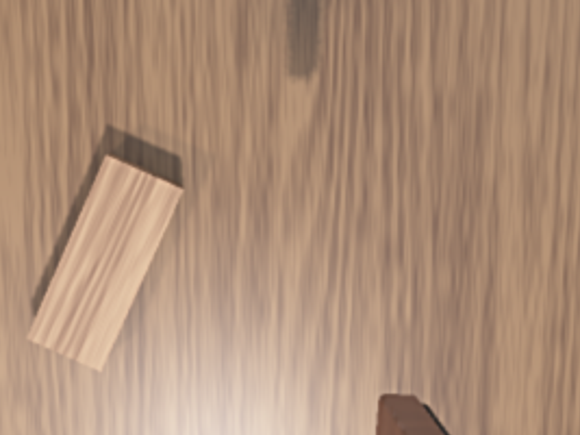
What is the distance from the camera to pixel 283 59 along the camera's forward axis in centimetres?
26.7

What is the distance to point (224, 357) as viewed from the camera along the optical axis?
0.277 meters

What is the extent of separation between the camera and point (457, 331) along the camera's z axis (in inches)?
11.31

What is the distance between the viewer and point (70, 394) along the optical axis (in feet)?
0.890

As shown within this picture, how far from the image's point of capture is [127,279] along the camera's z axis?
0.253 metres

